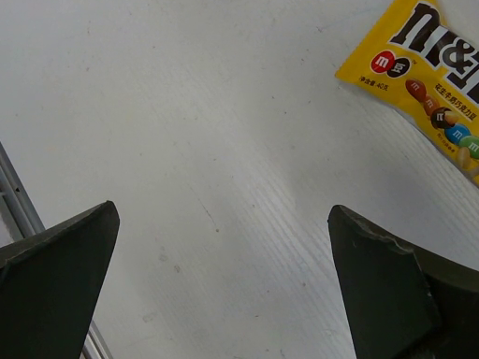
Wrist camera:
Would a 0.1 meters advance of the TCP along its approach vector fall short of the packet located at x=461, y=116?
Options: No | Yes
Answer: No
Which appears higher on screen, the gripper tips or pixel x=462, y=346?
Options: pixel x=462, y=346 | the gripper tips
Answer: the gripper tips
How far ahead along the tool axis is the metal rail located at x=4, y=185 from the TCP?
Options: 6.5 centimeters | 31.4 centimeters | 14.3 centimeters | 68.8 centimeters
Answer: 14.3 centimeters
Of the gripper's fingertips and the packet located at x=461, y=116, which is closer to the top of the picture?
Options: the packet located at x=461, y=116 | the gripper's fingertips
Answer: the packet located at x=461, y=116
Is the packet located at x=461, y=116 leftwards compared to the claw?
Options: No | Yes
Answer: No
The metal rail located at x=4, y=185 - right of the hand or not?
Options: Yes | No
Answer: No
